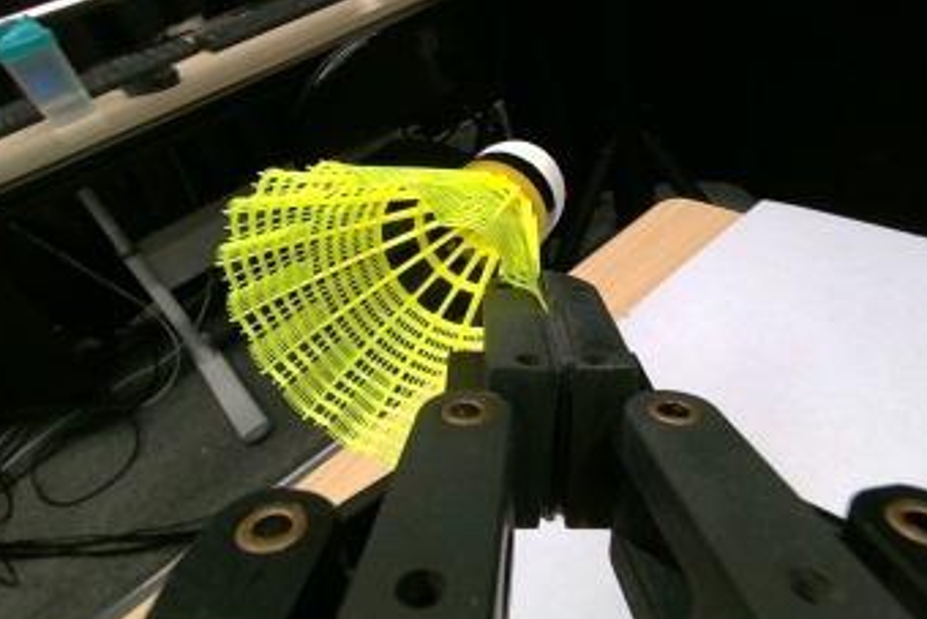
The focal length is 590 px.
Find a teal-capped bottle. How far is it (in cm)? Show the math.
Location: (39, 72)
Edges: (19, 89), (64, 52)
Span in the image = √((64 - 19)² + (89 - 52)²) = 58 px
Physical span ≈ 9.2 cm
Distance from the camera = focal length × physical span / span in the image = 590 × 9.2 / 58 = 93.6 cm
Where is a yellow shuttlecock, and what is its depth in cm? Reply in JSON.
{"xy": [369, 304], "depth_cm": 15.6}
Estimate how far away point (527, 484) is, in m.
0.086
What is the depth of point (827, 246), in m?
0.470
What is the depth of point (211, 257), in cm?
155.5
